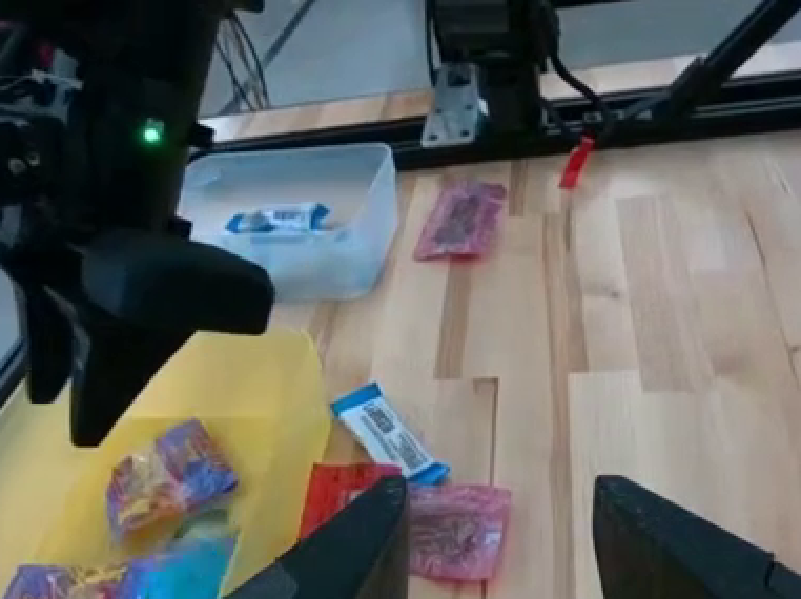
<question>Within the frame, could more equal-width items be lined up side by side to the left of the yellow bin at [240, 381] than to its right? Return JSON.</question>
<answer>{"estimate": "no"}</answer>
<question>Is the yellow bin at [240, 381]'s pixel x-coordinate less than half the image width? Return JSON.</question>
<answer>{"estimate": "yes"}</answer>
